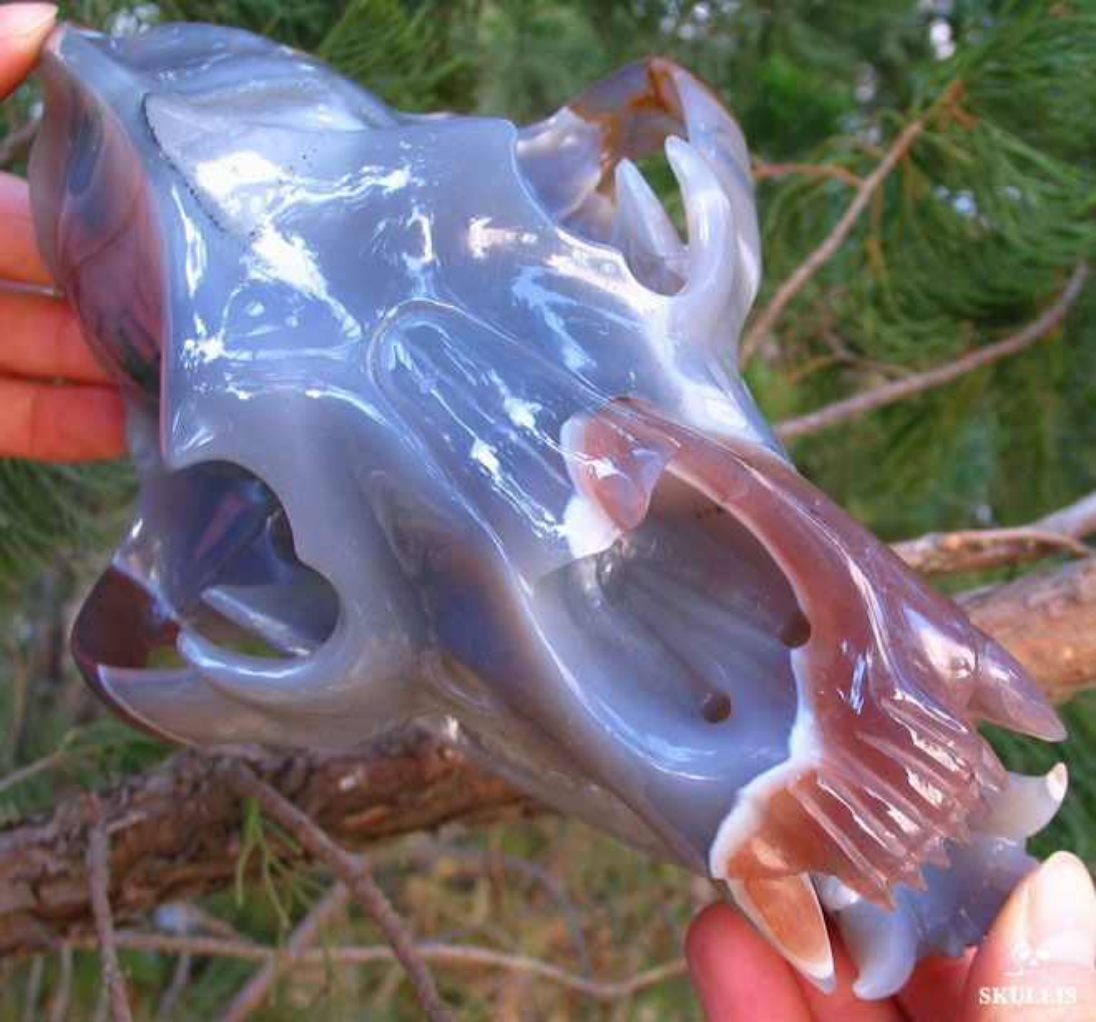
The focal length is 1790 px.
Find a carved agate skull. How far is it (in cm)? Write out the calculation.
Location: (505, 482)
Edge pixels: (40, 67), (995, 906)
Apparent size = √((995 − 40)² + (906 − 67)²) = 1271 px
Physical size ≈ 15.6 cm
Distance = focal length × physical size ÷ apparent size = 1790 × 15.6 ÷ 1271 = 22.0 cm
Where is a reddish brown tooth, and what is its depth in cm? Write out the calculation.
Location: (789, 923)
Edge pixels: (756, 881), (834, 986)
Apparent size = √((834 − 756)² + (986 − 881)²) = 131 px
Physical size ≈ 1.6 cm
Distance = focal length × physical size ÷ apparent size = 1790 × 1.6 ÷ 131 = 21.9 cm
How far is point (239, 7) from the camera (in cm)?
30.6
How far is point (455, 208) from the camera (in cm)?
22.3
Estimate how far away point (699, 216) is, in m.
0.224
